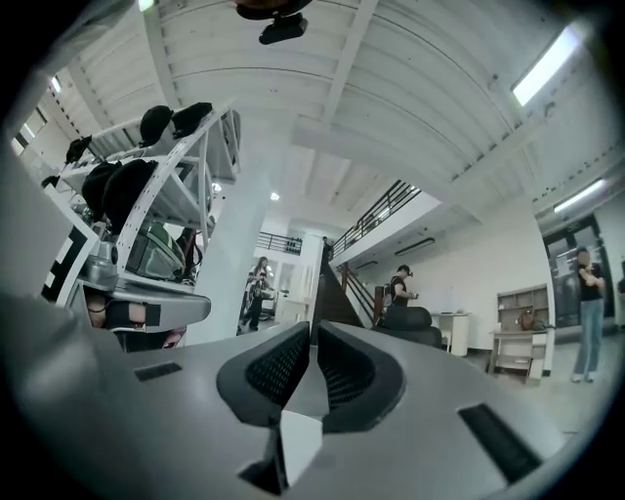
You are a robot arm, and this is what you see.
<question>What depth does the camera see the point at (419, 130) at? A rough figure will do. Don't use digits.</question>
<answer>one hundred sixteen centimetres</answer>
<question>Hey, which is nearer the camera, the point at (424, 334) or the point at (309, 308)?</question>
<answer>the point at (424, 334)</answer>
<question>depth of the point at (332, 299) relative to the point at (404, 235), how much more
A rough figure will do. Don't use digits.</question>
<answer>sixty centimetres</answer>
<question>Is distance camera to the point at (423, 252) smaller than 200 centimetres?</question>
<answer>no</answer>
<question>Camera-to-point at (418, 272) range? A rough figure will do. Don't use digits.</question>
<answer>three hundred twenty-three centimetres</answer>
